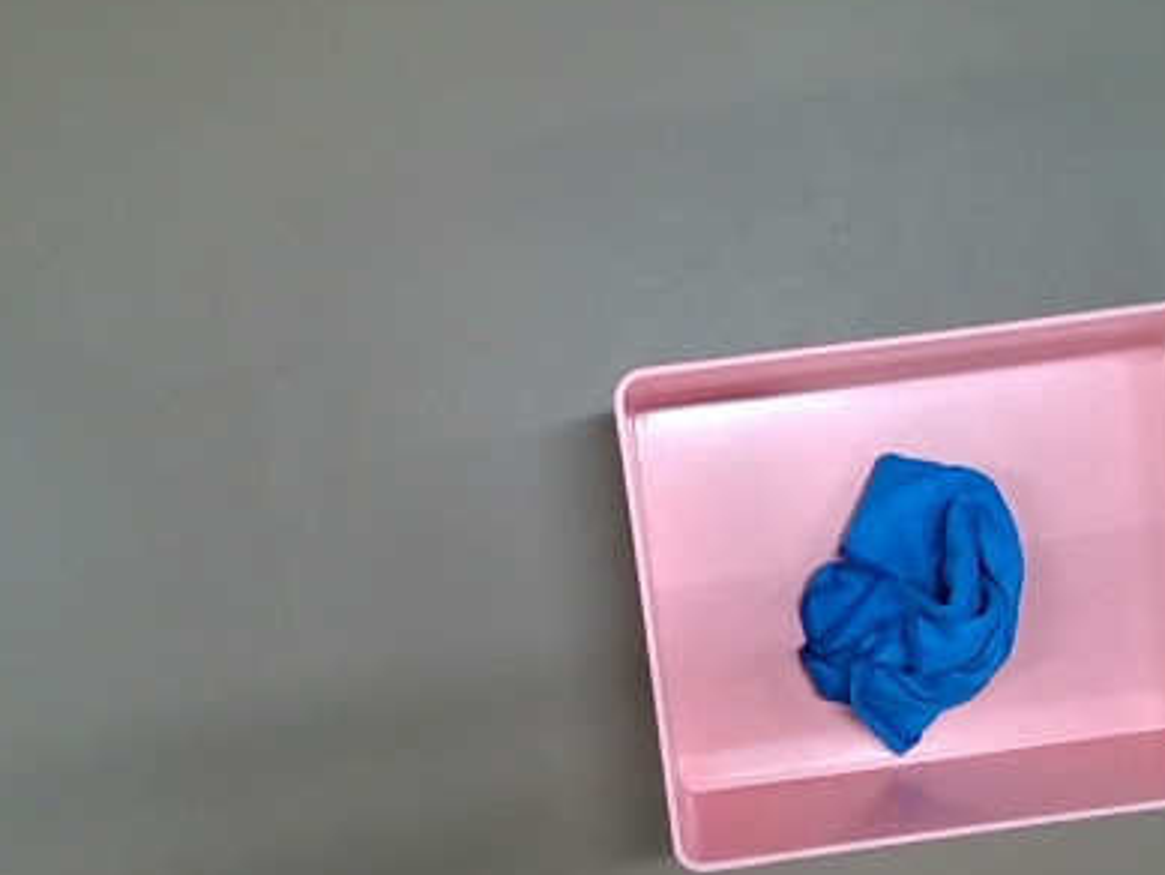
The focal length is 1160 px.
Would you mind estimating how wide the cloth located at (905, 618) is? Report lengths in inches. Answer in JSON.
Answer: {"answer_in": 4.0}
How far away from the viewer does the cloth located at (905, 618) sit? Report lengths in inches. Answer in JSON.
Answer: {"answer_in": 23.8}
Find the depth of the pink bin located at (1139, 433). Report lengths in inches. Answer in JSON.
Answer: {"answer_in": 25.1}
